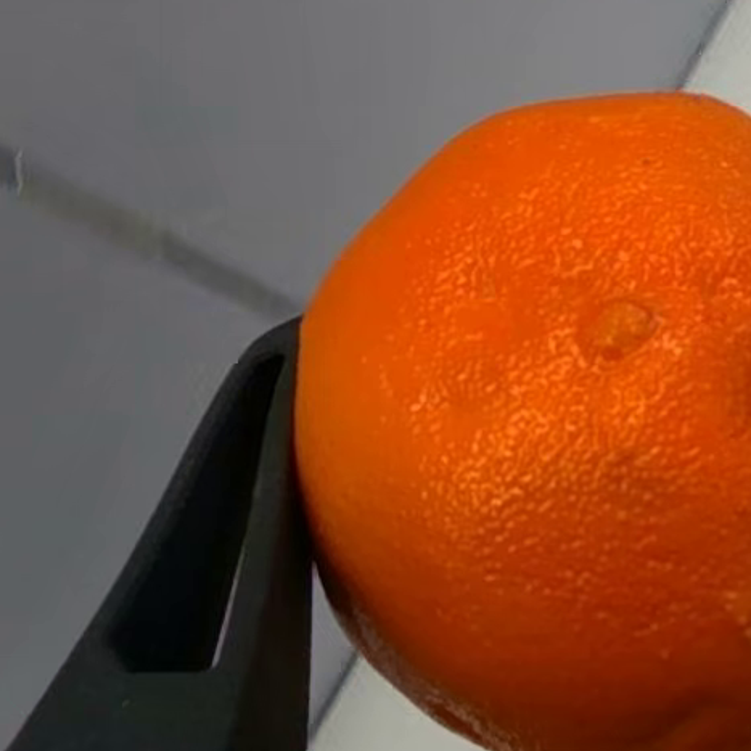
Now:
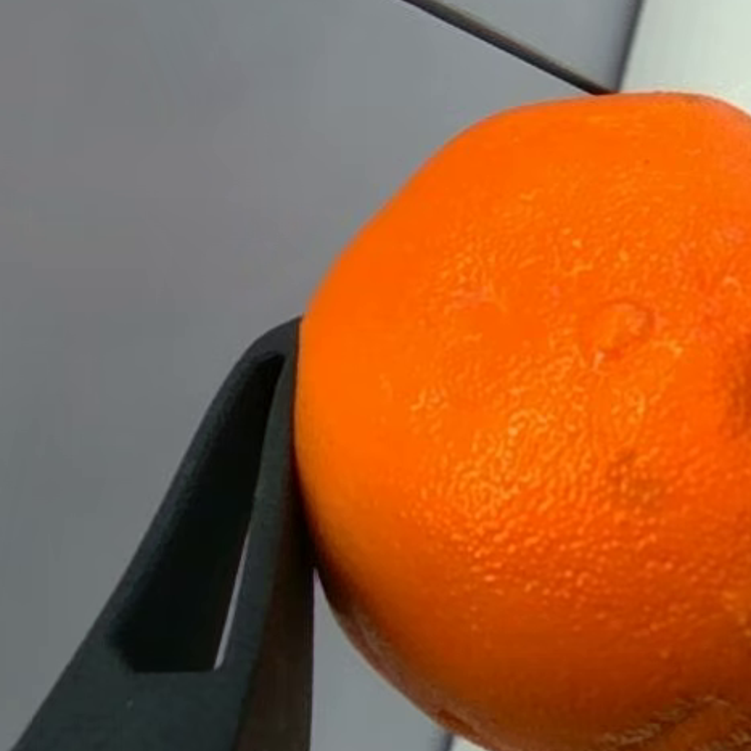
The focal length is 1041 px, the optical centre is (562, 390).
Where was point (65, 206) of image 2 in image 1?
[148, 461]
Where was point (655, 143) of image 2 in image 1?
moved
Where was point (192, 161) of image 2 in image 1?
hidden
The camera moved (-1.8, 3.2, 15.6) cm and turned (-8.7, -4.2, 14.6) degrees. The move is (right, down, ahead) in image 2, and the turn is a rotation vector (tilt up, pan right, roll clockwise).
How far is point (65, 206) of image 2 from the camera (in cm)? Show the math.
Same point in image 1: (148, 461)
Lens distortion: small
With the camera's turn undone = (148, 461) rotated by (8.7, 4.2, -14.6) degrees = (246, 394)
Disparity in y = 394 − 206 = 188 px
Pixels from centre = 394 − 390 = 4 px
Depth = (focal length × move down − pixels from centre × move ahead) ÷ disparity = (1041 × 3.2 − 4 × 15.6) ÷ 188 = (3331.2 − 62.4) ÷ 188 = 3268.8 ÷ 188 = 17.4 cm
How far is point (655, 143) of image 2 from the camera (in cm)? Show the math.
Same point in image 1: it moved, so can't triangulate
Depth by eye ≈ 9.2 cm
